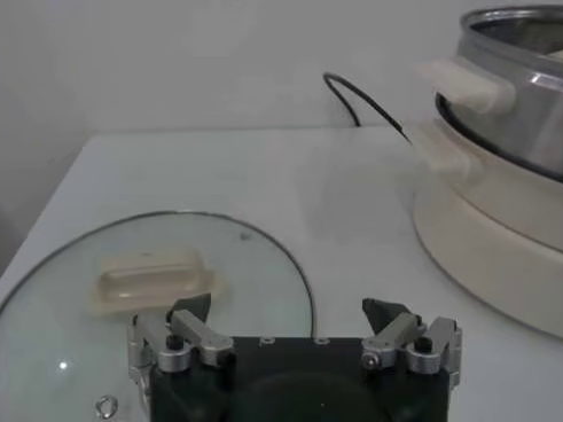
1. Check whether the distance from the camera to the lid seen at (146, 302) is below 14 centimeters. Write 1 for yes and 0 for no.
0
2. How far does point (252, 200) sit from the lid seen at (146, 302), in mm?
214 millimeters
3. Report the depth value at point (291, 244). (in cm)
42.8 centimeters
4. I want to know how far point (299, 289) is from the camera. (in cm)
36.7 centimeters
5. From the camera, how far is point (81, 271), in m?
0.371 meters
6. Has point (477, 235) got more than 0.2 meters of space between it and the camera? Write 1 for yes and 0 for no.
1
